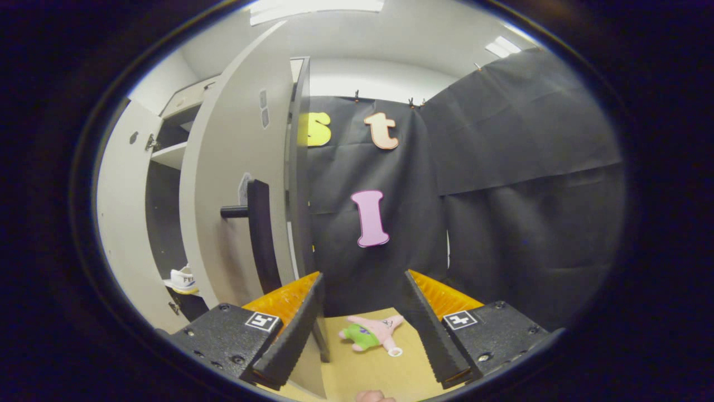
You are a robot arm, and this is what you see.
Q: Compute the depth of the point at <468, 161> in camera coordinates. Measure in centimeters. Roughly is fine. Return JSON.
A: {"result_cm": 73}
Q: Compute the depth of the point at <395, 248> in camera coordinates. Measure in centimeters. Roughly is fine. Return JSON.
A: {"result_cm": 89}
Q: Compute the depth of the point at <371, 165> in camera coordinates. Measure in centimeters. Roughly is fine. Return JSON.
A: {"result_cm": 91}
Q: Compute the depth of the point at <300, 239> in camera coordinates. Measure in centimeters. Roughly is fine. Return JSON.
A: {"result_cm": 32}
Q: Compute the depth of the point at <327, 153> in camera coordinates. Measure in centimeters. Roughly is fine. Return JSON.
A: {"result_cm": 87}
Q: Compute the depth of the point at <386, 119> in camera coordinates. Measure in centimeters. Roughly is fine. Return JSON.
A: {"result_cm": 95}
